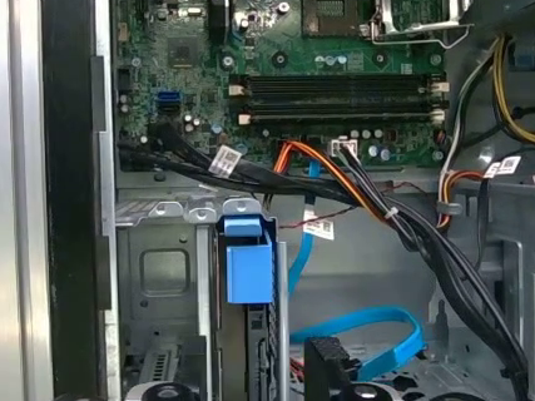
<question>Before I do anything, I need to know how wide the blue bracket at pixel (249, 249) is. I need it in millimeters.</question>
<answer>21 millimeters</answer>
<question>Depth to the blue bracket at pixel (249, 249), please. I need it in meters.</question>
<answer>0.226 meters</answer>
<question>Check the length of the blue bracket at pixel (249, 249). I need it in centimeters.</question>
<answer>4.0 centimeters</answer>
